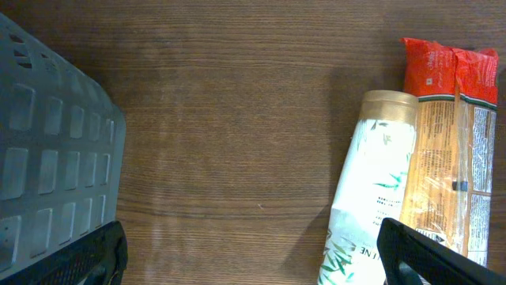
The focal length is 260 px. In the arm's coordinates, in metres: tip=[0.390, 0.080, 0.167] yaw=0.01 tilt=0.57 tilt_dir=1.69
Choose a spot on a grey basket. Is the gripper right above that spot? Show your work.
Grey basket: at (62, 121)
Where the gripper would land: (263, 194)
Error right in the picture ≈ -0.131 m
Error up in the picture ≈ 0.054 m
Picture right, in the arm's axes = (cos(yaw), sin(yaw)) = (cos(0.01), sin(0.01)) = (1.000, 0.010)
Picture up, in the arm's axes = (-sin(yaw), cos(yaw)) = (-0.010, 1.000)
Move = error right × picture right + error up × picture up = -0.131 × (1.000, 0.010) + 0.054 × (-0.010, 1.000) = (-0.132, 0.053) m
New position = tip + move = (0.390, 0.080) + (-0.132, 0.053) = (0.258, 0.133) m
Length of the move = √((-0.132)² + 0.053²) = 0.142 m
Lined up (within 0.02 m)? 0.142 ≥ 0.02, so no
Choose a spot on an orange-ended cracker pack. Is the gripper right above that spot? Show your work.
Orange-ended cracker pack: at (451, 72)
Where the gripper would land: (263, 194)
Error right in the picture ≈ 0.170 m
Error up in the picture ≈ 0.115 m
Picture right, in the arm's axes = (cos(yaw), sin(yaw)) = (cos(0.01), sin(0.01)) = (1.000, 0.010)
Picture up, in the arm's axes = (-sin(yaw), cos(yaw)) = (-0.010, 1.000)
Move = error right × picture right + error up × picture up = 0.170 × (1.000, 0.010) + 0.115 × (-0.010, 1.000) = (0.169, 0.117) m
New position = tip + move = (0.390, 0.080) + (0.169, 0.117) = (0.559, 0.197) m
Length of the move = √(0.169² + 0.117²) = 0.206 m
Lined up (within 0.02 m)? 0.206 ≥ 0.02, so no
